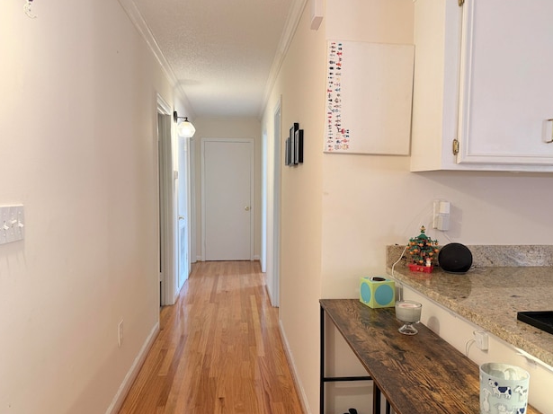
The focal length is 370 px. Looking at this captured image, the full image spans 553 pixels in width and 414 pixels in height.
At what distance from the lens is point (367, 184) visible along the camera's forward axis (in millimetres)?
1700

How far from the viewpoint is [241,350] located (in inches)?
115

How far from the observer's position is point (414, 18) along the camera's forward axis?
1689 millimetres

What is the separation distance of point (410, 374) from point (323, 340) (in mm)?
644

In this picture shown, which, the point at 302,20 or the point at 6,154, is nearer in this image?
the point at 6,154

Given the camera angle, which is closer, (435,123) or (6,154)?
(6,154)

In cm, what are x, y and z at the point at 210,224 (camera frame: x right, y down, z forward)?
(-109, 28, 619)

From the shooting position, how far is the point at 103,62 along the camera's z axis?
74.8 inches

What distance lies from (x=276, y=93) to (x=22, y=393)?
3.11 metres

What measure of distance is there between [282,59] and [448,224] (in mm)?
2042

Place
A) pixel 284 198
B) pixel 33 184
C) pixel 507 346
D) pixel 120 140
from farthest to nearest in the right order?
pixel 284 198, pixel 120 140, pixel 33 184, pixel 507 346

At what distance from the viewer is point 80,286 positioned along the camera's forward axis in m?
1.62

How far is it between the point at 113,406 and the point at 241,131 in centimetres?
475

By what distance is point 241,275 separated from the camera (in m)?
5.31

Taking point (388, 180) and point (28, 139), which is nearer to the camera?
point (28, 139)

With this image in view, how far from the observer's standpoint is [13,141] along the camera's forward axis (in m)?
1.14

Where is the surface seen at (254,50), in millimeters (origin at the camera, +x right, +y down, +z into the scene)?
(-184, -1279, 3060)

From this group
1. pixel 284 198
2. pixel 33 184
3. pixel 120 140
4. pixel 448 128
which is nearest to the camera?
pixel 33 184

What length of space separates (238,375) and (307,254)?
109cm

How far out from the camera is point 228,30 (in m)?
2.63

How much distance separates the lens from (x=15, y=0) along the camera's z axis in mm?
1146

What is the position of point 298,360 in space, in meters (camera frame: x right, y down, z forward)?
(0.14, 0.98, 2.40)

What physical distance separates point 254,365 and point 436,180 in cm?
182
